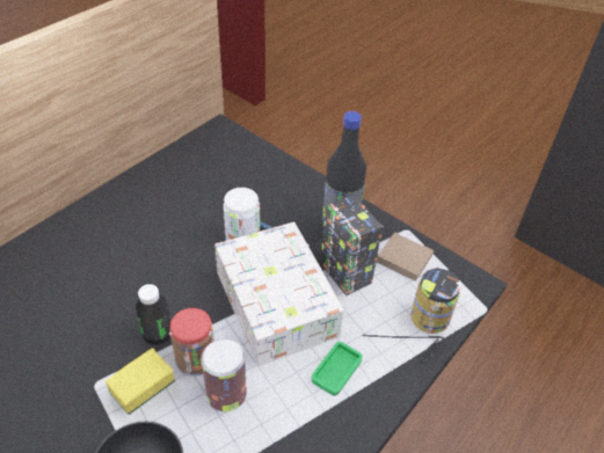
Input: Range to the box near (405, 256), in cm? Round it. Digits only.
Output: 127
Input: Could you tell me how far apart the jar near (241, 213) and the box near (405, 256) really are, in cm? Round it. Digits only.
Output: 34
Input: what is distance of the surface at (246, 342) to the camera
Answer in cm. Round it. Digits only.
Output: 115
Input: From the camera, how far is the jar near (241, 213), in cm? Round it. Digits only.
Output: 122
Input: Can you tell how far the tray near (336, 369) is from the camera, in cm? Round it. Digits only.
Output: 112
Input: How far does the camera sit from the surface at (19, 436), in cm? Round it. Digits only.
Output: 103
